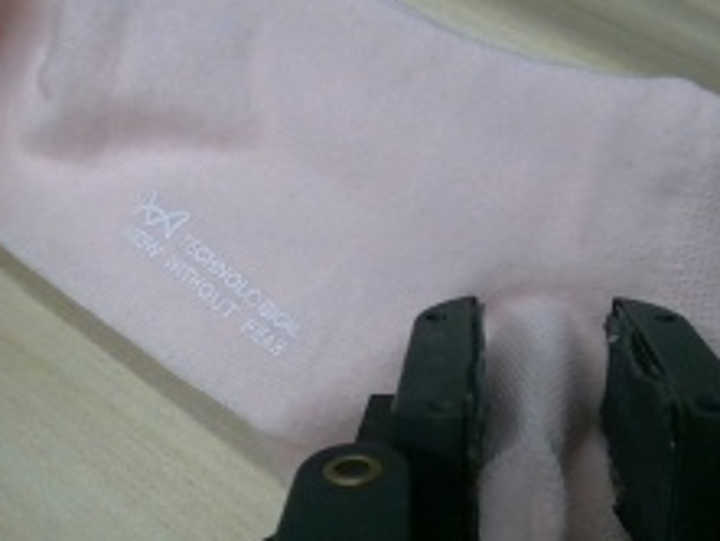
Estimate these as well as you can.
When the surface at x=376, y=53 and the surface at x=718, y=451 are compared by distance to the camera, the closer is the surface at x=718, y=451.
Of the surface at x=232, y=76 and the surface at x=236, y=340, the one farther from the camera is the surface at x=232, y=76.
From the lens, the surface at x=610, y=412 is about 3.4 inches away.
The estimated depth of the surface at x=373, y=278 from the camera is 4.3 inches.
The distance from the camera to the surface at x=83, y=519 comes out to 5.1 inches.
